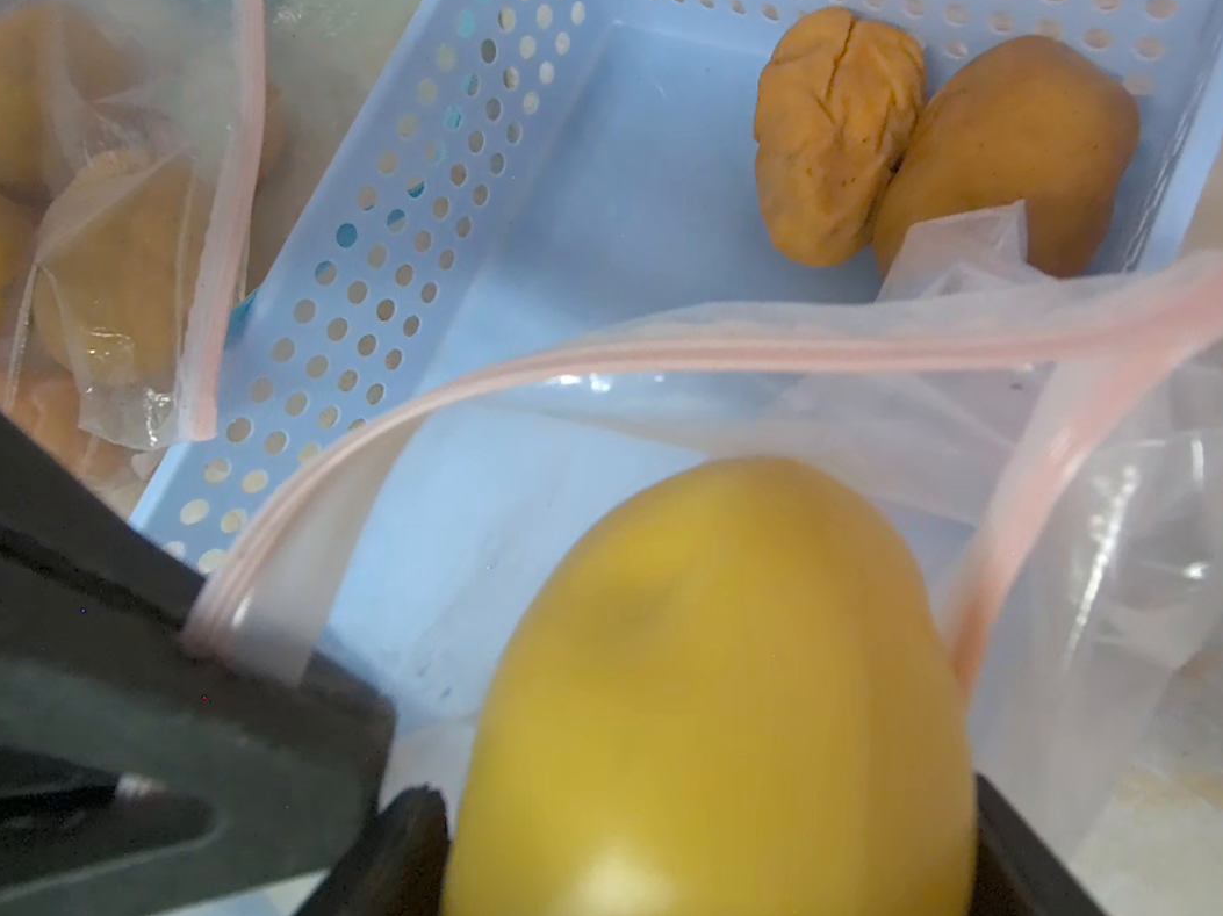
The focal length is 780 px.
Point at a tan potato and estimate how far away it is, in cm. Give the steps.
Pixel: (1024, 131)
Opposite edges: (914, 130), (1110, 220)
Apparent size = √((1110 − 914)² + (220 − 130)²) = 216 px
Actual size ≈ 6.2 cm
Distance = focal length × actual size / apparent size = 780 × 6.2 / 216 = 22.4 cm
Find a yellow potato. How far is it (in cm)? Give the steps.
Pixel: (127, 218)
Opposite edges: (94, 386), (138, 149)
Apparent size = √((138 − 94)² + (386 − 149)²) = 241 px
Actual size ≈ 8.8 cm
Distance = focal length × actual size / apparent size = 780 × 8.8 / 241 = 28.5 cm
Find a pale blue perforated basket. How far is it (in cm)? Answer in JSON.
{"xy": [537, 199], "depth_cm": 34.1}
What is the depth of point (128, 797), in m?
0.085
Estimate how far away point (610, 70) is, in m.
0.350
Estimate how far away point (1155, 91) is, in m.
0.244
